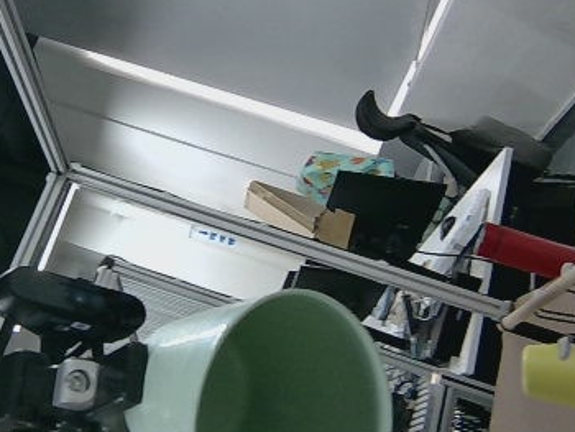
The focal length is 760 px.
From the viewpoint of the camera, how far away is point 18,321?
403 millimetres

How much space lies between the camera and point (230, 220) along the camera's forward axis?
1.54 m

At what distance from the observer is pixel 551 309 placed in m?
1.19

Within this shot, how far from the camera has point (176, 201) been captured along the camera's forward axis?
4.994 ft
